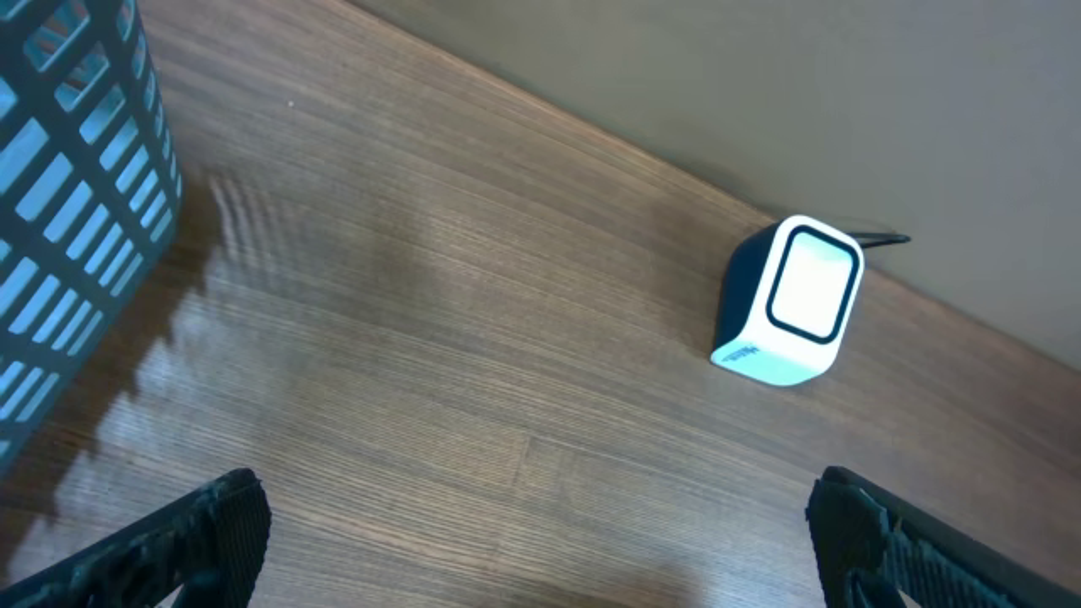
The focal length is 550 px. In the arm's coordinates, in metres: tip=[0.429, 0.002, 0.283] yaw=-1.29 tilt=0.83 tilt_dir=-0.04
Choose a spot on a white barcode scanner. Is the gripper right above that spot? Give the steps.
White barcode scanner: at (794, 276)
Going straight down, the gripper lands at: (393, 488)
Offset right in the image: about 0.283 m
Offset up in the image: about 0.160 m
Image right, in the arm's axes = (cos(yaw), sin(yaw)) = (cos(-1.29), sin(-1.29)) = (0.277, -0.961)
Image up, in the arm's axes = (-sin(yaw), cos(yaw)) = (0.961, 0.277)
Move = offset right * image right + offset up * image up = 0.283 * (0.277, -0.961) + 0.160 * (0.961, 0.277) = (0.232, -0.228) m
New position = tip + move = (0.429, 0.002) + (0.232, -0.228) = (0.661, -0.226) m
Distance to move = sqrt(0.232^2 + (-0.228)^2) = 0.325 m
Lined up (within 0.02 m)? 0.325 >= 0.02, so no
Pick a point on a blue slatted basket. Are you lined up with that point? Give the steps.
Blue slatted basket: at (88, 159)
Going straight down, the gripper lands at: (393, 488)
Offset right in the image: about -0.145 m
Offset up in the image: about 0.126 m
Image right, in the arm's axes = (cos(yaw), sin(yaw)) = (cos(-1.29), sin(-1.29)) = (0.277, -0.961)
Image up, in the arm's axes = (-sin(yaw), cos(yaw)) = (0.961, 0.277)
Move = offset right * image right + offset up * image up = -0.145 * (0.277, -0.961) + 0.126 * (0.961, 0.277) = (0.081, 0.174) m
New position = tip + move = (0.429, 0.002) + (0.081, 0.174) = (0.510, 0.176) m
Distance to move = sqrt(0.081^2 + 0.174^2) = 0.192 m
Lined up (within 0.02 m)? 0.192 >= 0.02, so no
